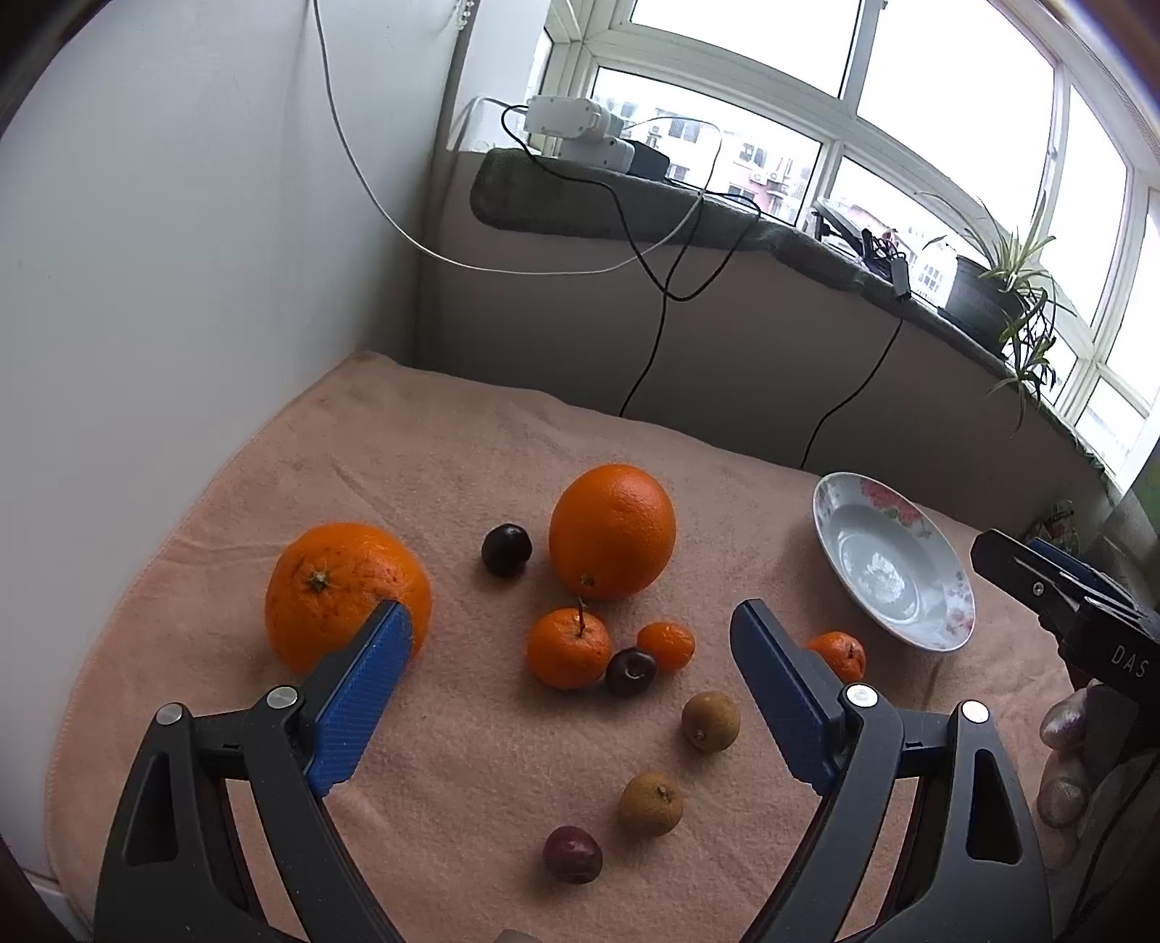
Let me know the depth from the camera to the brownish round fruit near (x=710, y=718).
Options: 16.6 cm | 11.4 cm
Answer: 16.6 cm
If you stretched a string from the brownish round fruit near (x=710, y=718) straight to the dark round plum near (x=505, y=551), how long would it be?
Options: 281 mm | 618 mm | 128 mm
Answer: 128 mm
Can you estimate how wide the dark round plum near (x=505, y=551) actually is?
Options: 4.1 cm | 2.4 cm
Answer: 2.4 cm
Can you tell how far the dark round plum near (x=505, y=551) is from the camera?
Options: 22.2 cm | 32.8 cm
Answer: 22.2 cm
